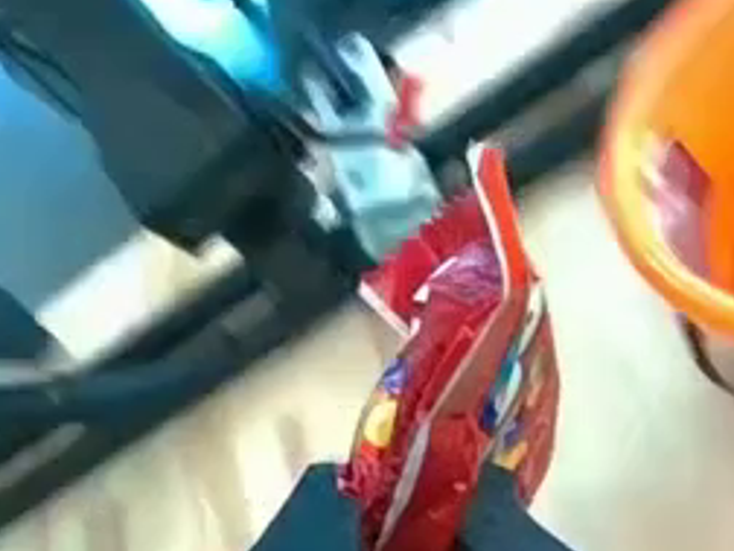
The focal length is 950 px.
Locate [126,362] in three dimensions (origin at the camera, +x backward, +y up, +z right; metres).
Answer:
(-0.611, -0.057, -0.157)

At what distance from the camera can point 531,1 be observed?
611 mm

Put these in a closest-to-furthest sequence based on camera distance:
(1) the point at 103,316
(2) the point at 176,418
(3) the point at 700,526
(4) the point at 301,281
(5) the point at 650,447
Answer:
(3) the point at 700,526 → (5) the point at 650,447 → (4) the point at 301,281 → (2) the point at 176,418 → (1) the point at 103,316

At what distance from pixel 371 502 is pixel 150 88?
381 millimetres

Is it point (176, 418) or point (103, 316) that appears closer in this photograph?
point (176, 418)

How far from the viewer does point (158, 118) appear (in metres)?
0.450

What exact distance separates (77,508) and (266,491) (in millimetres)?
157

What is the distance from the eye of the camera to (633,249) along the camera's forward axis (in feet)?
0.963

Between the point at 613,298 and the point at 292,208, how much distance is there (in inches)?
6.85

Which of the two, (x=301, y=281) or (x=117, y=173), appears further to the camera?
(x=301, y=281)

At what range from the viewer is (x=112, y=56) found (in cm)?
43.5

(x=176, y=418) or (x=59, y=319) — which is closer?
(x=176, y=418)

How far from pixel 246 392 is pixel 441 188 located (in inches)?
6.46

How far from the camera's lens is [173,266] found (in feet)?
2.196

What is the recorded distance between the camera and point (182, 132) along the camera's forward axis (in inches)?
17.87

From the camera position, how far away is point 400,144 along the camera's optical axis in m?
0.565

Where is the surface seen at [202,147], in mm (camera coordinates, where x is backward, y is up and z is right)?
(-457, 60, -79)

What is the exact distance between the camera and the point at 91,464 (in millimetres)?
597

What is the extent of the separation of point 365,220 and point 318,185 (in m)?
0.036

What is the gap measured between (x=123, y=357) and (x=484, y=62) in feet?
0.968

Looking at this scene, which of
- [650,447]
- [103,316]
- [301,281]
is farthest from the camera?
[103,316]

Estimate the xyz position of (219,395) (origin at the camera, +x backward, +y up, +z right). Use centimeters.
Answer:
(-57.0, -7.3, -9.0)

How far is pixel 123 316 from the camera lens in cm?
67.0
